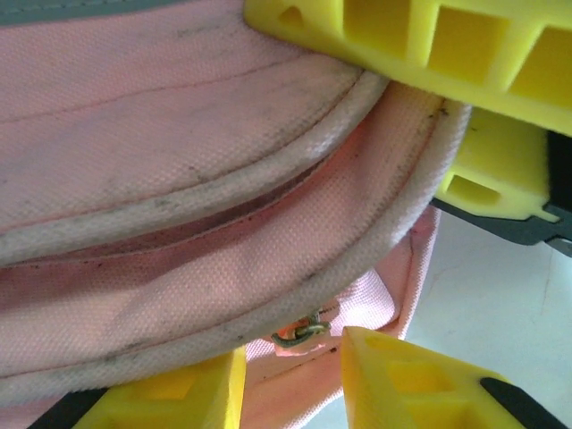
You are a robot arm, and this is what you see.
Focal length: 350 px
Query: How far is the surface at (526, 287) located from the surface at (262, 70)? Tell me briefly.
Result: approx 11.3 inches
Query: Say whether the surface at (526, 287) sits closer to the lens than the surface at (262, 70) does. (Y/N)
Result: N
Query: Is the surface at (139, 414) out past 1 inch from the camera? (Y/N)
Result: Y
